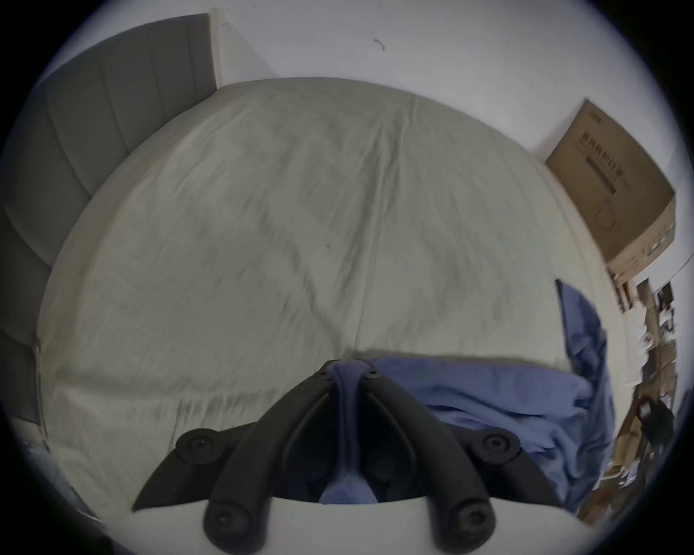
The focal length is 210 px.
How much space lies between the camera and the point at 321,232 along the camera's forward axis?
6.56 inches

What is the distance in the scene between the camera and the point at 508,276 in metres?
0.182

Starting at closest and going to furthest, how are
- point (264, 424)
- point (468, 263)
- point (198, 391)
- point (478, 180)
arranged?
point (264, 424) < point (198, 391) < point (468, 263) < point (478, 180)

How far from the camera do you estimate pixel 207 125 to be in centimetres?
25.5

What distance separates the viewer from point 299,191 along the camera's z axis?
0.607 ft

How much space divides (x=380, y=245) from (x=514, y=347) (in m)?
0.164

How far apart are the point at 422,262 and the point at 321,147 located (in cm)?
19.2

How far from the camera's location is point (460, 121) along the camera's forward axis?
1.426 feet

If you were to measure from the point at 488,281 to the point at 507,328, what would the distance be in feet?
0.167

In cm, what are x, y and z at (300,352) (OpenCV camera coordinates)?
(-3.0, 4.8, 12.5)

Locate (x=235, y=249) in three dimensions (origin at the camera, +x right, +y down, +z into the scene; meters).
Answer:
(-0.090, -0.024, 0.149)

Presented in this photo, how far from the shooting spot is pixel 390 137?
268mm

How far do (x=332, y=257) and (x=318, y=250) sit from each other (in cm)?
1.2

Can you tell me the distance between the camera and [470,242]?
7.50 inches

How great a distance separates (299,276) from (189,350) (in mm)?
98

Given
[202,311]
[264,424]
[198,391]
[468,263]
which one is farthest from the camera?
[468,263]

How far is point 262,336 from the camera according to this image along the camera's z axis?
0.125 metres

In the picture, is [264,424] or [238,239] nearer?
[264,424]

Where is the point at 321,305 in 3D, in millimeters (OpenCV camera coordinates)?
(-18, 19, 140)

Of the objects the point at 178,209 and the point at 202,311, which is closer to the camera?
the point at 202,311

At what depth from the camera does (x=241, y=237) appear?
154 mm

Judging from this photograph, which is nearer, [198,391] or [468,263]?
[198,391]

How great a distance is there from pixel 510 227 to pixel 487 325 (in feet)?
0.545
